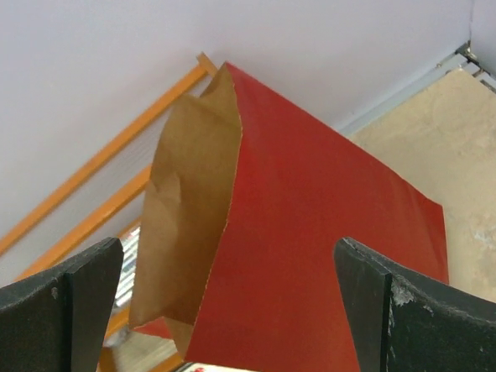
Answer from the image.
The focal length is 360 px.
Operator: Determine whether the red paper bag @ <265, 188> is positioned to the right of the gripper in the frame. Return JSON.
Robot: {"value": true}
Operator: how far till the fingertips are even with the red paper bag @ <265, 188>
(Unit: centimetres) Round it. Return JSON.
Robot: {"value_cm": 8}
